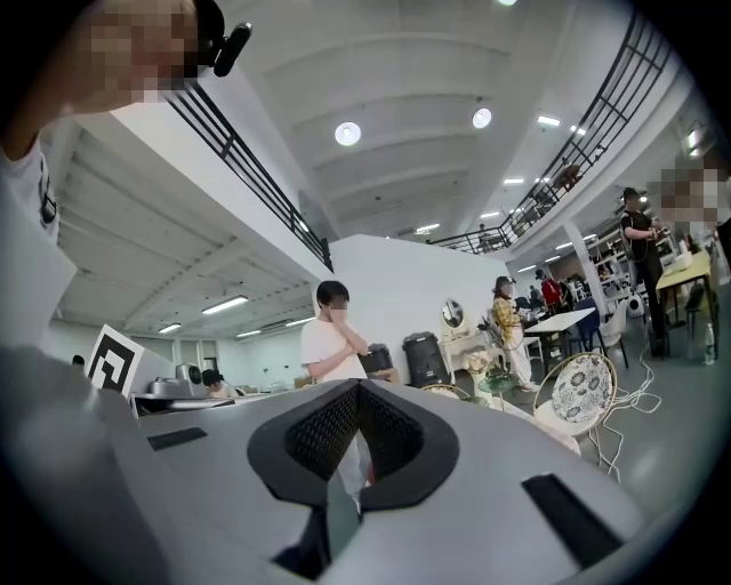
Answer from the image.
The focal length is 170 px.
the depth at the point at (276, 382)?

That's 522.5 cm.

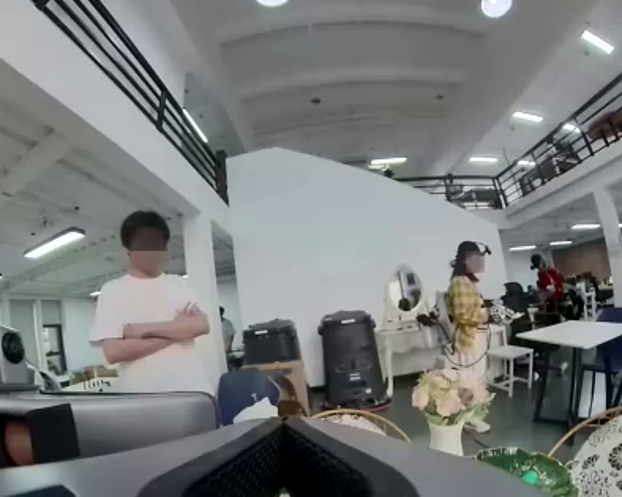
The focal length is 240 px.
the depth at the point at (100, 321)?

That's 64.6 cm.

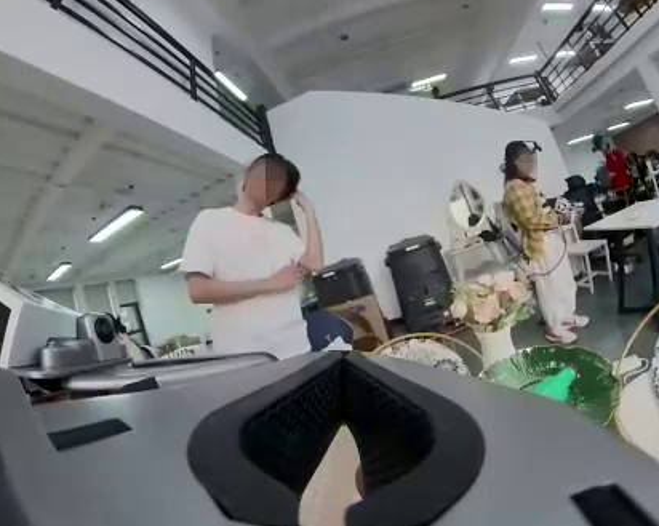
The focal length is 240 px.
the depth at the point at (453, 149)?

That's 270.5 cm.

